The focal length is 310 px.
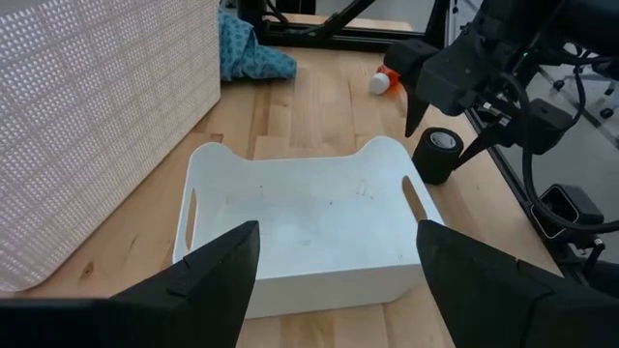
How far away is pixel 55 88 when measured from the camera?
21.8 centimetres

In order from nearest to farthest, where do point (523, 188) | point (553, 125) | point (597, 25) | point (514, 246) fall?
point (597, 25) → point (553, 125) → point (514, 246) → point (523, 188)

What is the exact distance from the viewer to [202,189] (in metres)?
0.28

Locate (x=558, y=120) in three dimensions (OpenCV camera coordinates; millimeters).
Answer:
(219, -51, 275)

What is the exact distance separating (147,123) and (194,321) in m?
0.32

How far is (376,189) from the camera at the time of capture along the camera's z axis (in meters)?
0.34

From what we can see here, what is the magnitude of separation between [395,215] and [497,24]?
0.621ft

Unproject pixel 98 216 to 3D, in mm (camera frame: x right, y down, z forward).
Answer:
(-204, 37, 296)

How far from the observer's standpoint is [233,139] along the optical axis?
414 millimetres

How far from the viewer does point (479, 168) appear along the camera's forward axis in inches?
15.96

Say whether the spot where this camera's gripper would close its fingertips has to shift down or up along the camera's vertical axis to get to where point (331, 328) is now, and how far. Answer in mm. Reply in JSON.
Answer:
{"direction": "down", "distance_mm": 105}

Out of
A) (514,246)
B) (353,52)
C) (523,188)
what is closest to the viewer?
(514,246)

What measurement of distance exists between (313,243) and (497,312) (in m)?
0.25

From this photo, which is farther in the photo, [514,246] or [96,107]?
[514,246]

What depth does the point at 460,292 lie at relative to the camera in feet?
0.26

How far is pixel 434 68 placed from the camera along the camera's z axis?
0.27m

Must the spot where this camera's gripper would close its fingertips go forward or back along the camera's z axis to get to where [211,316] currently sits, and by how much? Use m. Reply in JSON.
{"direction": "back", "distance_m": 0.042}

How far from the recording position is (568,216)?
11.83 inches

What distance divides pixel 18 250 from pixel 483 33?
1.352ft

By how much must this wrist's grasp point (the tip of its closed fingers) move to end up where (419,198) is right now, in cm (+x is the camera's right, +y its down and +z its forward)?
(8.1, -0.1, 15.6)

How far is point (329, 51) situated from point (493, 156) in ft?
1.18

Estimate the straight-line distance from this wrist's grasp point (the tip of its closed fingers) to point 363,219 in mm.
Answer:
230

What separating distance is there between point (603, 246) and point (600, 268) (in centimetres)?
3.0

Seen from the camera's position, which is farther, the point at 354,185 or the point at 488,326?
the point at 354,185

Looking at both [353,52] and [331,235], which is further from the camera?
[353,52]

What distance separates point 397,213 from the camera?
30.6 centimetres

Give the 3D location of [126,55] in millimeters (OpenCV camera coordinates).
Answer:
(-161, -105, 268)
